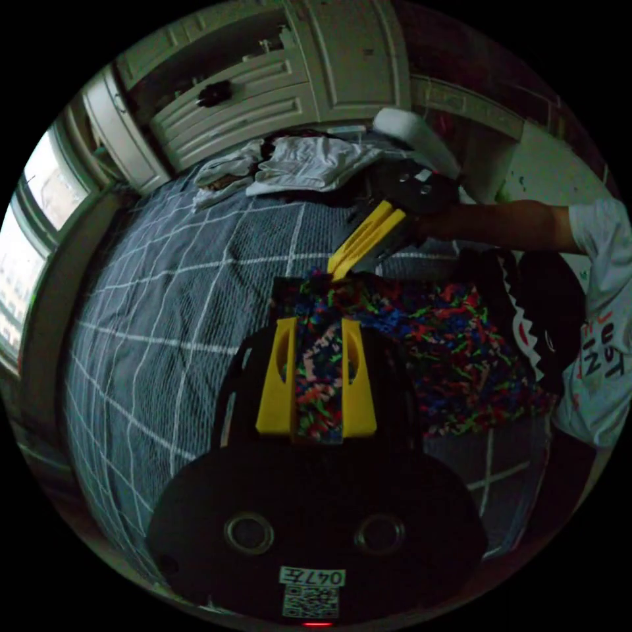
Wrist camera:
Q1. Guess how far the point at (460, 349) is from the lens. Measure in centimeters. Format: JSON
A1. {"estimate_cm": 21.3}

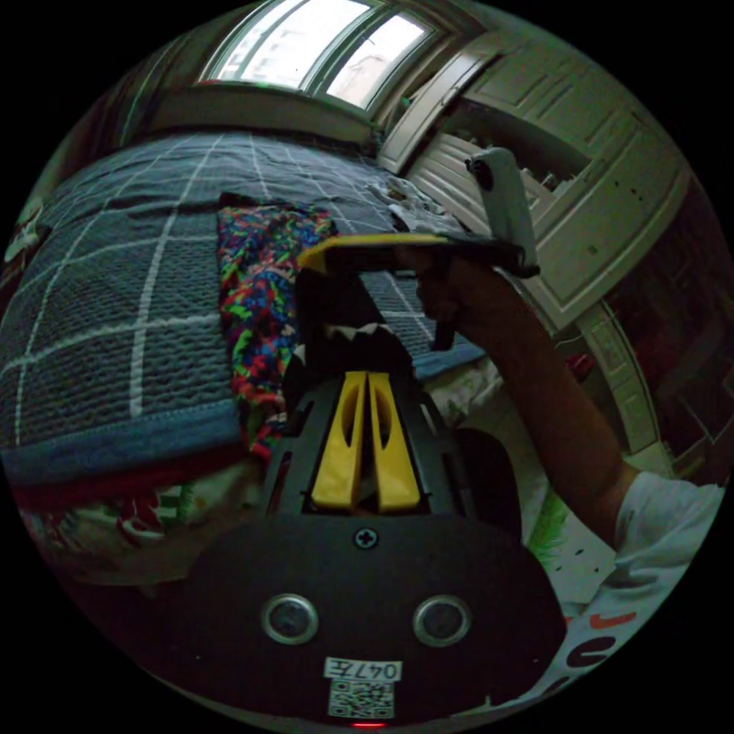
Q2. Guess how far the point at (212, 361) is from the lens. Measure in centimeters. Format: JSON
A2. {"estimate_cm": 16.0}

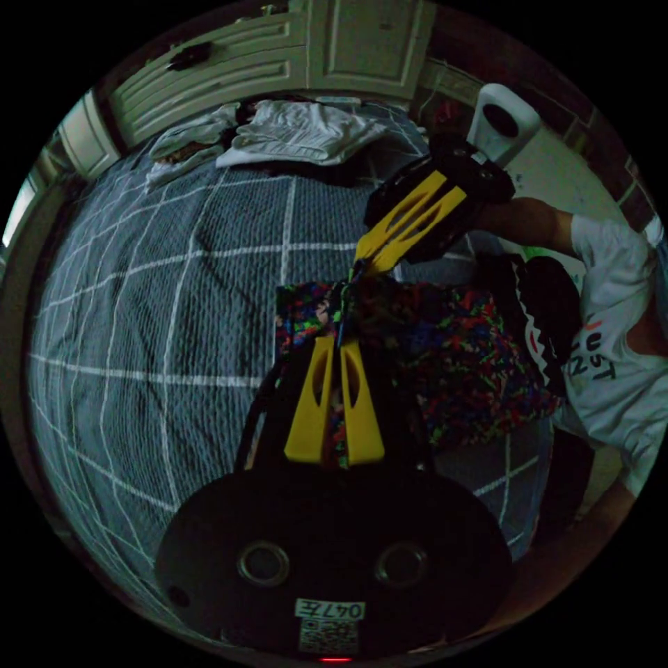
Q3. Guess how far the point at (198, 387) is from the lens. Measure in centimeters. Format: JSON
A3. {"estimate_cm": 20.7}

